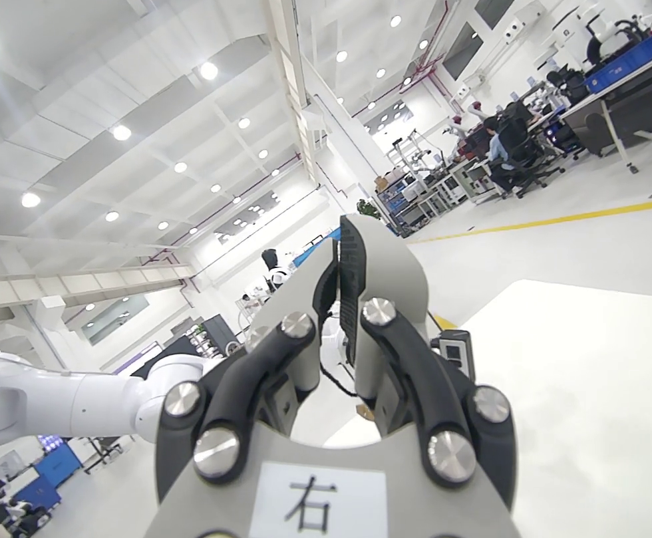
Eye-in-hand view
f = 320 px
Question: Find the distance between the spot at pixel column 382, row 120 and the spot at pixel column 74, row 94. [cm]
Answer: 510.9

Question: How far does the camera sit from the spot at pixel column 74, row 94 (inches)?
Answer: 103.0

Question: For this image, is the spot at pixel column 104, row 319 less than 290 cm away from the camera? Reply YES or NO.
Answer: NO

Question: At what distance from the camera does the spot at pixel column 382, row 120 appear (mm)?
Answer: 6142

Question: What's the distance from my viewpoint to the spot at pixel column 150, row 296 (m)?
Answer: 6.031

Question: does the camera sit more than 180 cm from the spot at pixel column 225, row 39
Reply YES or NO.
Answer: YES

